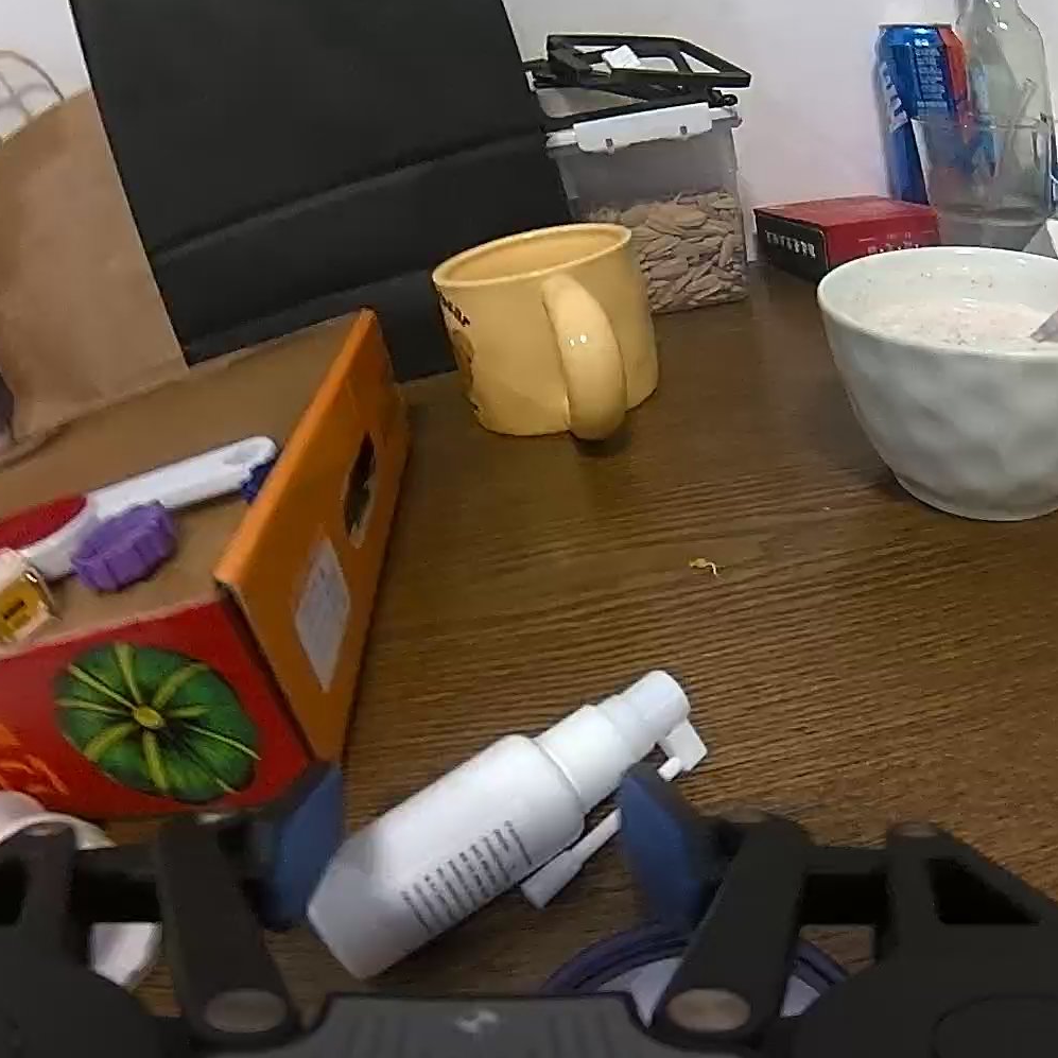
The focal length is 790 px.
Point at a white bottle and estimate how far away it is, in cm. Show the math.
Pixel: (517, 801)
Opposite edges: (466, 761), (536, 868)
Apparent span = √((536 - 466)² + (868 - 761)²) = 128 px
Actual span ≈ 2.7 cm
Distance = focal length · actual span / apparent span = 790 · 2.7 / 128 = 16.7 cm
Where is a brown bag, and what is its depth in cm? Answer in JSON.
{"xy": [39, 222], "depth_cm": 45.7}
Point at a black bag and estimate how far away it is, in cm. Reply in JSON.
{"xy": [316, 102], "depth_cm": 37.2}
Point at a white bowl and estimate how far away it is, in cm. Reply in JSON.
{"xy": [983, 433], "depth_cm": 18.8}
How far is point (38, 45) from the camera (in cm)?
42.2
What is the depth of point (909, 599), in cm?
20.3
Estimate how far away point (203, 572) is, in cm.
33.1
